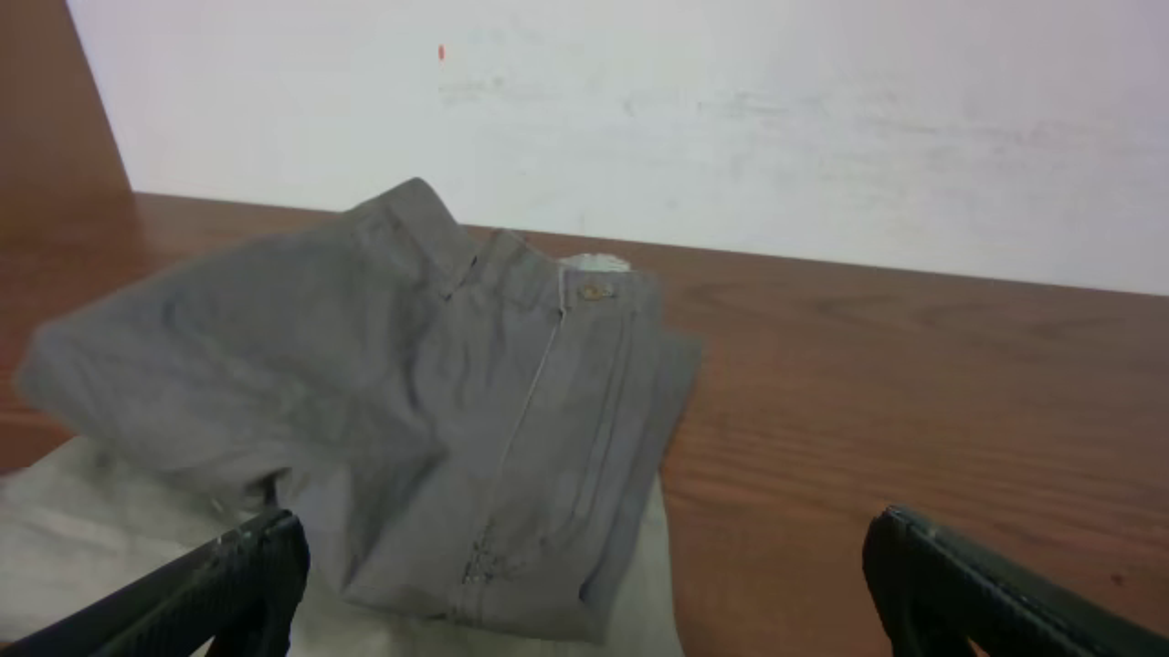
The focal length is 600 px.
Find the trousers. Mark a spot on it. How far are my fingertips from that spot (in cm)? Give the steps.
Where the fingertips would meet: pixel (583, 539), depth: about 9.5 cm
Trousers: pixel (375, 373), depth: about 31.6 cm
Ahead = object depth - fingertip depth = 31.6 - 9.5 = 22.1 cm
Right of the fingertips: about -11.3 cm
Down from the fingertips: about -1.1 cm
Distance = sqrt(ahead^2 + right^2 + down^2) = sqrt(22.1^2 + (-11.3)^2 + (-1.1)^2) = 24.8 cm
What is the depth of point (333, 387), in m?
0.29
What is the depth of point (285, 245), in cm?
34.3
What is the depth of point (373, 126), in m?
0.58
